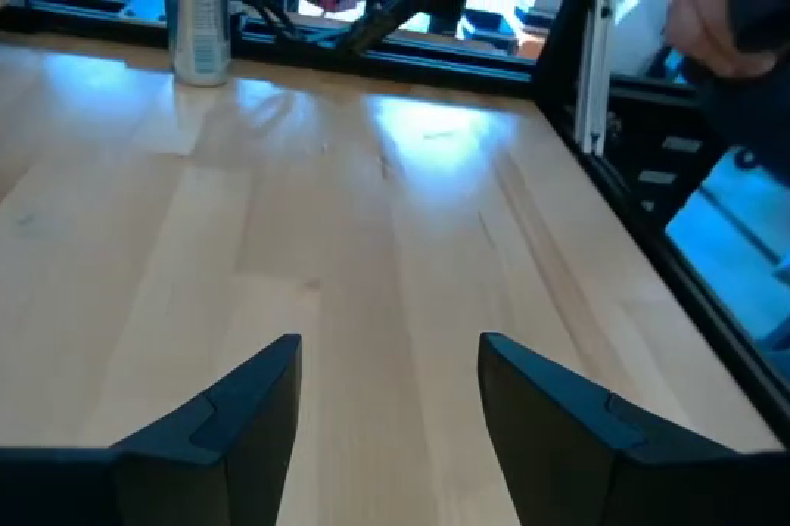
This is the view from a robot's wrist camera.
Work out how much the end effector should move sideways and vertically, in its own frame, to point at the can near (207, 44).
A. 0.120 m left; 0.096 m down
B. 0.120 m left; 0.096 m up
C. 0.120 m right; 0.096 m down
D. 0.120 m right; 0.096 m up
B. 0.120 m left; 0.096 m up
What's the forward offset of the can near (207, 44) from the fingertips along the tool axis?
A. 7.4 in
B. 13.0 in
B. 13.0 in
